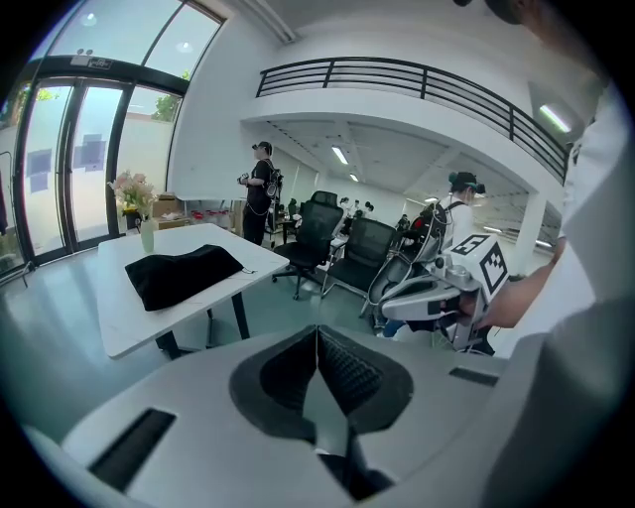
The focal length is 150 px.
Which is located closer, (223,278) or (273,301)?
(223,278)

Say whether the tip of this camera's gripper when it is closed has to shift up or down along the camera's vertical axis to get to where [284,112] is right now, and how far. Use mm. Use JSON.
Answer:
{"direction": "up", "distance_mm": 2398}

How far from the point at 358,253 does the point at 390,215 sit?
11.072ft

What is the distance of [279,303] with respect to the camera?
4.838 feet

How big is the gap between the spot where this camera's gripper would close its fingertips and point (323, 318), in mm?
1448

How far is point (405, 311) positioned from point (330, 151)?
15.978 feet

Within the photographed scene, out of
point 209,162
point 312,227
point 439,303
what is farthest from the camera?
point 209,162

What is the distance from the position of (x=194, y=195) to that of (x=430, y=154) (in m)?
4.607

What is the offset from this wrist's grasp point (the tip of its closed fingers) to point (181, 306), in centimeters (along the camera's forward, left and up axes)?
(18.7, 35.8, -9.0)

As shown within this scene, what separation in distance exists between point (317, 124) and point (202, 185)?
2599mm

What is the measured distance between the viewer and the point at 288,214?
15.738 ft

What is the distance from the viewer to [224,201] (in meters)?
2.678

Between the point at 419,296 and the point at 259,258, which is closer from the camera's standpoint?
the point at 419,296

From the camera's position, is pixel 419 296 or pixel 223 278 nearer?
pixel 419 296

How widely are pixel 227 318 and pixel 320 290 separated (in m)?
1.102

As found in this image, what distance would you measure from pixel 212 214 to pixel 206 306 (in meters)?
2.497

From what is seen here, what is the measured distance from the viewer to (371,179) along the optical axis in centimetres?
472.4

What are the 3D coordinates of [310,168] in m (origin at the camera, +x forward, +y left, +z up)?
(4.988, 0.233, 2.985)

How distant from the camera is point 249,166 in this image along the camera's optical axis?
9.962 ft

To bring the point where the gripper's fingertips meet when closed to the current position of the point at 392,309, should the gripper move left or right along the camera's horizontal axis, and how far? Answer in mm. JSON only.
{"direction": "right", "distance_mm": 90}

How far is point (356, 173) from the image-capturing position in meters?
4.883

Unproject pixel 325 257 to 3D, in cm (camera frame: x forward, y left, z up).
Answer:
(164.8, -10.3, -7.1)

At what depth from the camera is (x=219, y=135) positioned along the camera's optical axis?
2.130 m

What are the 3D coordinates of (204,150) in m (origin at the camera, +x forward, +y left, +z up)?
(2.033, 2.020, 1.827)

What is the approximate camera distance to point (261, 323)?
1175 millimetres

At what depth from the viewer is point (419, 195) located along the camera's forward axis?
4101 millimetres

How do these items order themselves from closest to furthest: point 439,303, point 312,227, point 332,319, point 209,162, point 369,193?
point 439,303, point 332,319, point 312,227, point 209,162, point 369,193
